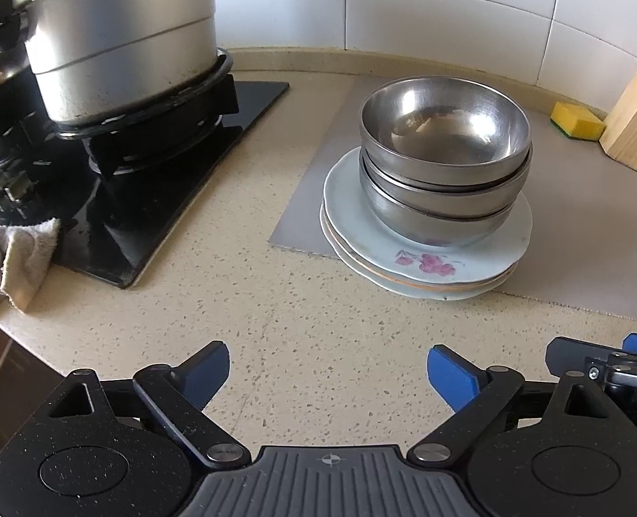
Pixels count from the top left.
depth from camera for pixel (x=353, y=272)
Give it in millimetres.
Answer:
262 millimetres
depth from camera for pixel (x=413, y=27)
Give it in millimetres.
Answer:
441 millimetres
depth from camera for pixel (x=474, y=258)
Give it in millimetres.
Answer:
226 millimetres
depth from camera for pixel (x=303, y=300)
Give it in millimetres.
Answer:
248 millimetres
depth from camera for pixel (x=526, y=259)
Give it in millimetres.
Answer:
263 millimetres
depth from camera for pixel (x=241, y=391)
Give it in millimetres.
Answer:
206 millimetres
